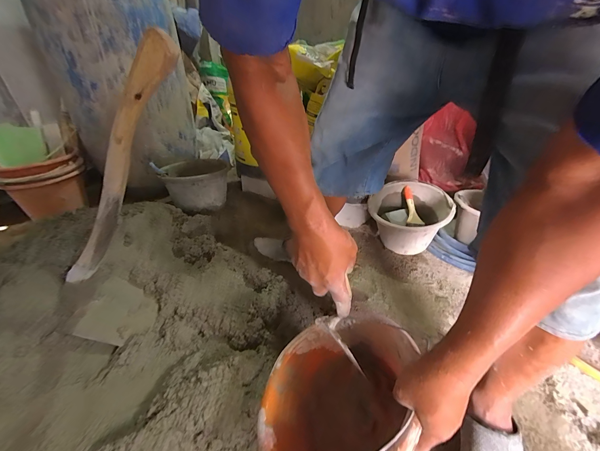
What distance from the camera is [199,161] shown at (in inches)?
50.60

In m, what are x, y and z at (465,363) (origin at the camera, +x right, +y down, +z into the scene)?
(0.161, 0.134, 0.265)

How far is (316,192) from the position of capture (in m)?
0.338

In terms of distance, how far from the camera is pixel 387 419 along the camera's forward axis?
1.541 ft

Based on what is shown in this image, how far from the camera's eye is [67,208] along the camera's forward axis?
3.928ft

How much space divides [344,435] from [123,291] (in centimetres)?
63.7

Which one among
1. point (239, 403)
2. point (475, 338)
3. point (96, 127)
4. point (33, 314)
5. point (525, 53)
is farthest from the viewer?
point (96, 127)

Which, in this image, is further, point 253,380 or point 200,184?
point 200,184

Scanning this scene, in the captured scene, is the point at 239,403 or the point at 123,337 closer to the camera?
the point at 239,403

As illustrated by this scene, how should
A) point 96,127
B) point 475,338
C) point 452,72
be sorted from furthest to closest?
1. point 96,127
2. point 452,72
3. point 475,338

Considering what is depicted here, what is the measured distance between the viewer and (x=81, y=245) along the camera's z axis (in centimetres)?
75.2

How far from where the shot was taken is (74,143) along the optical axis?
3.703 ft

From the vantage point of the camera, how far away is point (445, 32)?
0.373 m

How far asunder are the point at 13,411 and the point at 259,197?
0.930 metres

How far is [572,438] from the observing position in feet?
1.603

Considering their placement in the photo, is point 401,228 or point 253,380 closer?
point 253,380

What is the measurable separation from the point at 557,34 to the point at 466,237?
749 millimetres

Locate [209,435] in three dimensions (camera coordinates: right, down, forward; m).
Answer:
(-0.156, 0.358, 0.463)

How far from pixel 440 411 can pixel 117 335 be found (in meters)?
0.683

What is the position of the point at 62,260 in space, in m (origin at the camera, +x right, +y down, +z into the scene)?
(-0.609, 0.090, 0.693)

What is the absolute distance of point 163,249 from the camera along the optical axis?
0.861 meters

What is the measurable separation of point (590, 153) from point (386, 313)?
1.936ft

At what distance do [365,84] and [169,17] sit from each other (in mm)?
1100
